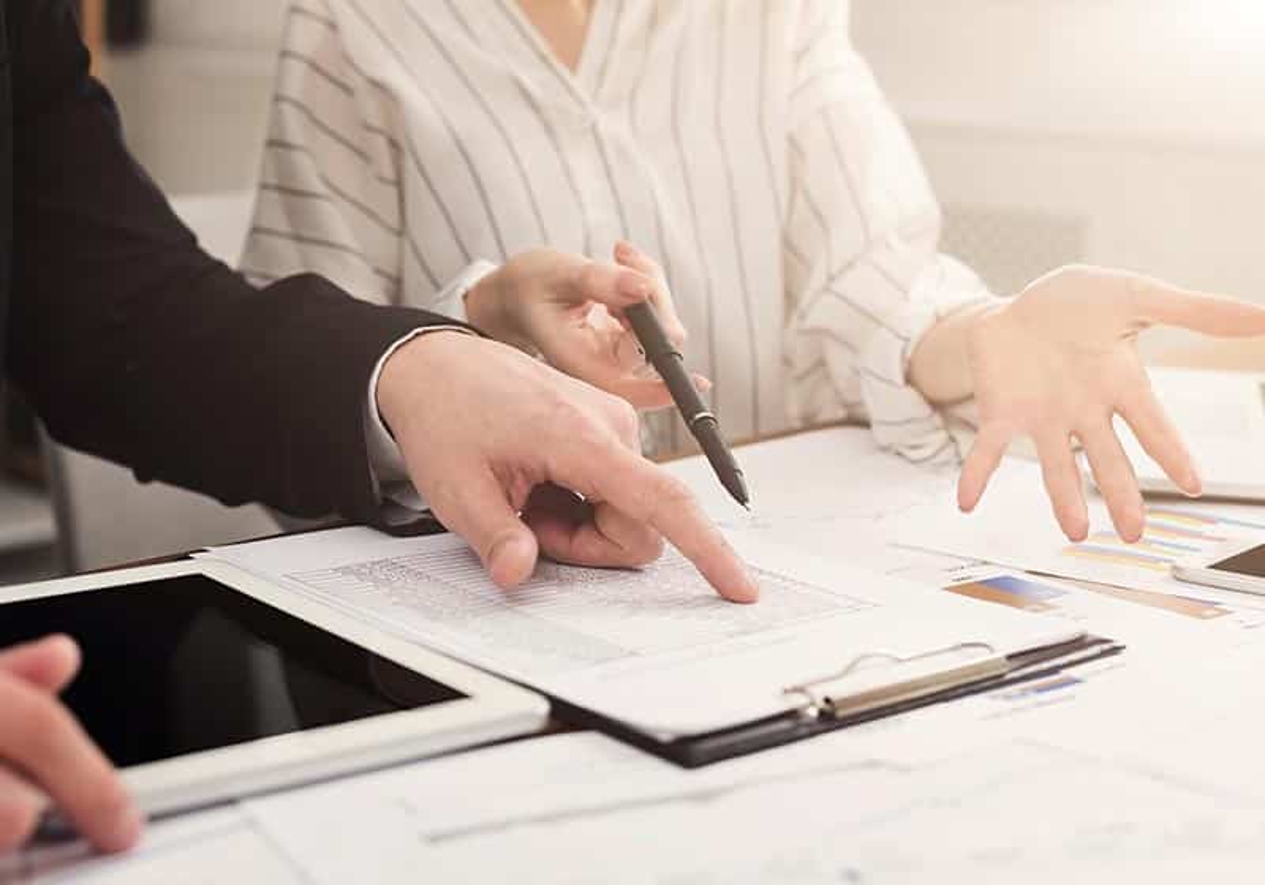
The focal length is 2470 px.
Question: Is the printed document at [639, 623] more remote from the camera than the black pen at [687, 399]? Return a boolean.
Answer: False

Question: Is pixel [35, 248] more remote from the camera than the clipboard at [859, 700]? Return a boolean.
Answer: True

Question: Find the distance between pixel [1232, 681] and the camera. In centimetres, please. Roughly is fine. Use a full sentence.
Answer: From the lens, pixel [1232, 681] is about 82 cm away.

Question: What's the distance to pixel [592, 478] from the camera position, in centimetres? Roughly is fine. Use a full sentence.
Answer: Pixel [592, 478] has a depth from the camera of 88 cm.

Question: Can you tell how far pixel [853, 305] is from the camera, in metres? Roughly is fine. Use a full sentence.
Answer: Pixel [853, 305] sits 1.35 m from the camera.

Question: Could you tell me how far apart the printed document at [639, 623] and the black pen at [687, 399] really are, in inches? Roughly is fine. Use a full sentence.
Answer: In the real scene, the printed document at [639, 623] and the black pen at [687, 399] are separated by 7 in, point to point.

